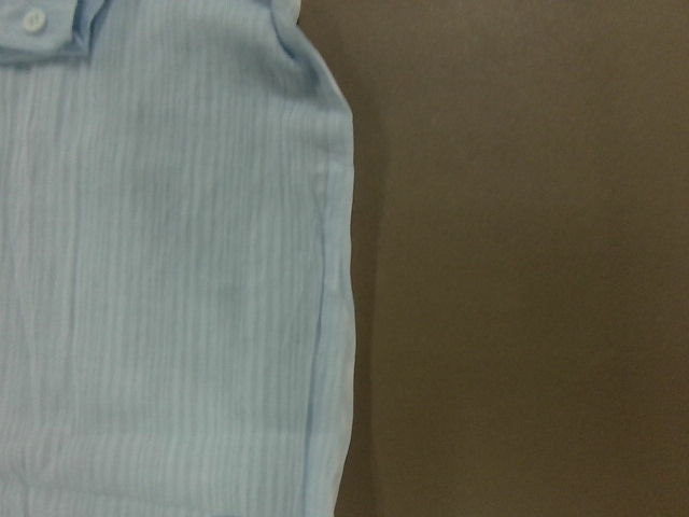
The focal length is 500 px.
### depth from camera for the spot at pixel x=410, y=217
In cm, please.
22.1 cm

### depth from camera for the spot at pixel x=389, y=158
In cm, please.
22.4 cm

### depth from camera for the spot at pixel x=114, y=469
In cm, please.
22.3 cm

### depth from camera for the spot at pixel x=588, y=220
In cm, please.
21.4 cm

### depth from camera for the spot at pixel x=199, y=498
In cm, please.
21.9 cm

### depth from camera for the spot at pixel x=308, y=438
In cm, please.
21.6 cm

